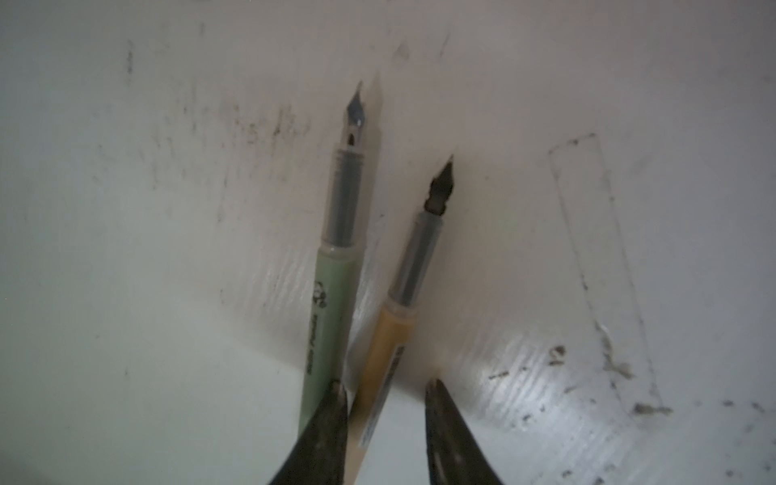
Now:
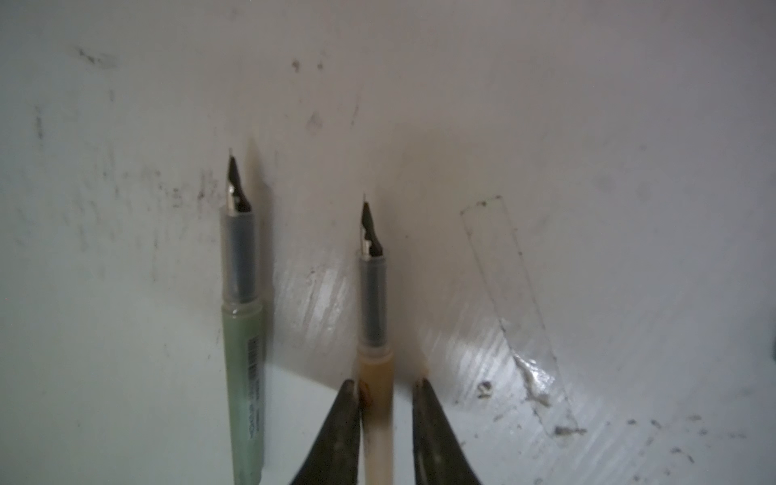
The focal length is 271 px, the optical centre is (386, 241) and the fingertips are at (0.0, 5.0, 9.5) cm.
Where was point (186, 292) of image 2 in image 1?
[250, 234]
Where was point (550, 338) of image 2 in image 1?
[637, 298]
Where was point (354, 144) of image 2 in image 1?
[440, 77]
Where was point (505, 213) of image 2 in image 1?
[598, 153]
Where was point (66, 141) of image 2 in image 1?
[153, 76]
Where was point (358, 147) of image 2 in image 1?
[444, 80]
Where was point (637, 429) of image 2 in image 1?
[735, 413]
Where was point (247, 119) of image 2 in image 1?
[333, 51]
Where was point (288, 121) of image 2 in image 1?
[374, 53]
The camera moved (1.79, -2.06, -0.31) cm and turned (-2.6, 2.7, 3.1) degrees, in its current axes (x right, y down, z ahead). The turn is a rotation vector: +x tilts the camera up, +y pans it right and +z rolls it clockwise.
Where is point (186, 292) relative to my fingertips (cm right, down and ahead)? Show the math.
Same point in image 1: (250, 234)
Lens distortion: small
With the camera's turn undone = (250, 234) rotated by (2.6, -2.7, -3.1) degrees = (233, 229)
Shift in y = 229 - 292 = -63 px
Pixels from centre = 229 - 241 = -12 px
Depth = (focal length · move down - pixels from centre · move ahead) / shift = (271 · (-2.06) - (-12) · (-0.31)) / (-63) = (-558.26 - 3.72) / (-63) = -561.98 / (-63) = 8.9 cm
Right of the camera = (x - centre x) · depth / focal length = (186 - 386) · 8.9 / 271 = -6.6 cm
Down from the camera = (y - centre y) · depth / focal length = (292 - 241) · 8.9 / 271 = 1.7 cm
Offset = (right, down, depth) - fingertips = (-6.6, 1.7, 8.9) - (0.0, 5.0, 9.5) = (-6.6, -3.3, -0.6) cm
Between the fingers? no
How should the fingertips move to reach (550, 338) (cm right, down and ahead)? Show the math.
Same point in image 1: (637, 298)
Lens distortion: small
With the camera's turn undone = (637, 298) rotated by (2.6, -2.7, -3.1) degrees = (615, 271)
Shift in y = 271 - 338 = -67 px
Pixels from centre = 271 - 241 = 30 px
Depth = (focal length · move down - pixels from centre · move ahead) / shift = (271 · (-2.06) - 30 · (-0.31)) / (-67) = (-558.26 - (-9.3)) / (-67) = -548.96 / (-67) = 8.2 cm
Right of the camera = (x - centre x) · depth / focal length = (550 - 386) · 8.2 / 271 = 5.0 cm
Down from the camera = (y - centre y) · depth / focal length = (338 - 241) · 8.2 / 271 = 2.9 cm
Offset = (right, down, depth) - fingertips = (5.0, 2.9, 8.2) - (0.0, 5.0, 9.5) = (5.0, -2.1, -1.3) cm
Between the fingers? no
